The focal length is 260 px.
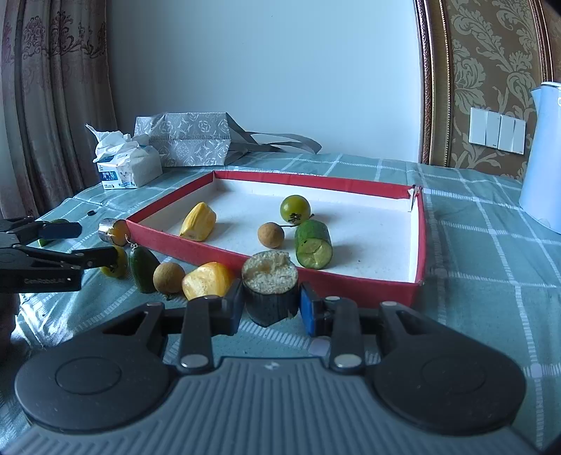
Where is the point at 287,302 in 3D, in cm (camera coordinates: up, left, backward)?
(-3.8, -0.8, -11.9)

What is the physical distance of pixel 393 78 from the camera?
571mm

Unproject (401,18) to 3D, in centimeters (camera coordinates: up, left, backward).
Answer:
(54.7, -35.0, -46.8)

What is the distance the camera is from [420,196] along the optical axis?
0.267 metres

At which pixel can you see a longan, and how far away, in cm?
(168, 278), 20.6 cm

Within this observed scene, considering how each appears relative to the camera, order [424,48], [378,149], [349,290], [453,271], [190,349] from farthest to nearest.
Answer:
[378,149] → [424,48] → [453,271] → [349,290] → [190,349]

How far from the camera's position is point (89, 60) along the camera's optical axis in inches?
31.72

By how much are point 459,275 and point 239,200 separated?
304 mm

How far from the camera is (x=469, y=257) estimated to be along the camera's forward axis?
217 millimetres

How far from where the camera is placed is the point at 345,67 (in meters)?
0.612

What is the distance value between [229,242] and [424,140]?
524 millimetres

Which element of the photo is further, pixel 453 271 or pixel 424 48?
pixel 424 48

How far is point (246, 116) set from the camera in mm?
809

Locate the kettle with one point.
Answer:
(545, 154)

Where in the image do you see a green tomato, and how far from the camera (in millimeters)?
[295, 208], 292 millimeters

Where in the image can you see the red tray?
(419, 245)

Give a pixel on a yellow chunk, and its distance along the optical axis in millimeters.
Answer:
[207, 280], 199 millimeters

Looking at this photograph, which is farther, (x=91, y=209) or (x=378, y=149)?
(x=378, y=149)

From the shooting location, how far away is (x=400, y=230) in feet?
0.892

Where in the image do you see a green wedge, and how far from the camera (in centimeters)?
[142,264], 21.6 centimeters

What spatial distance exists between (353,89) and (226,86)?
0.416 metres

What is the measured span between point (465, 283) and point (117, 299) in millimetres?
328

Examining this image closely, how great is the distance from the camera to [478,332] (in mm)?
139
